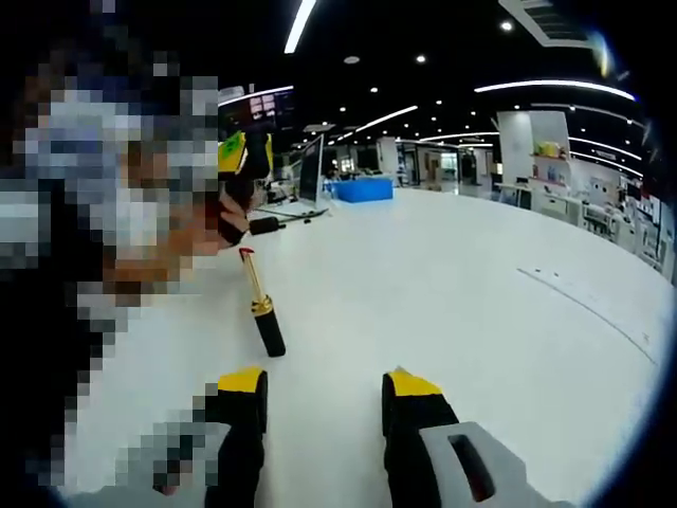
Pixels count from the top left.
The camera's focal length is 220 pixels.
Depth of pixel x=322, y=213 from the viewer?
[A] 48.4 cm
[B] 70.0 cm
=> [B] 70.0 cm
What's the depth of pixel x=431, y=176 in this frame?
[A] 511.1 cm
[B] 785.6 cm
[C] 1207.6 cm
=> [A] 511.1 cm
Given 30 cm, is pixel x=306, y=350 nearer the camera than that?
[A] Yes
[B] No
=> [A] Yes
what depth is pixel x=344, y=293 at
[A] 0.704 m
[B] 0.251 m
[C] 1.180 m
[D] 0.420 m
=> [B] 0.251 m
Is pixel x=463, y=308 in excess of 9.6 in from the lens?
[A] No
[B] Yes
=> [A] No
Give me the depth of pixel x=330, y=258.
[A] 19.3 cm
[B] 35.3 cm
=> [B] 35.3 cm
